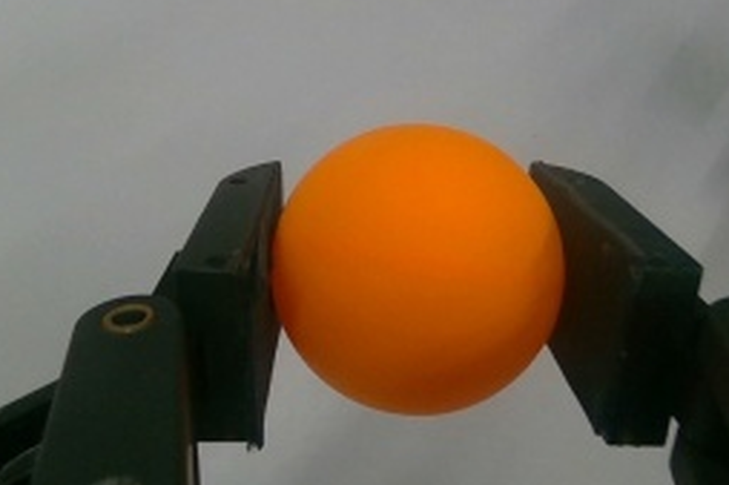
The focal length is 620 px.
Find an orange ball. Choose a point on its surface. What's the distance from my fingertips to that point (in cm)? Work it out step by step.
Where the fingertips would meet: pixel (398, 242), depth ≈ 11.2 cm
Orange ball: pixel (420, 274), depth ≈ 7.8 cm
Ahead = object depth - fingertip depth = 7.8 - 11.2 = -3.4 cm
Right of the fingertips ≈ 0.0 cm
Down from the fingertips ≈ 0.2 cm
Straight-line distance = √(ahead² + right² + down²) = √((-3.4)² + 0.0² + 0.2²) = 3.4 cm
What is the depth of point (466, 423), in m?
0.19
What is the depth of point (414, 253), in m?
0.08
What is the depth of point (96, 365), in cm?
6.4
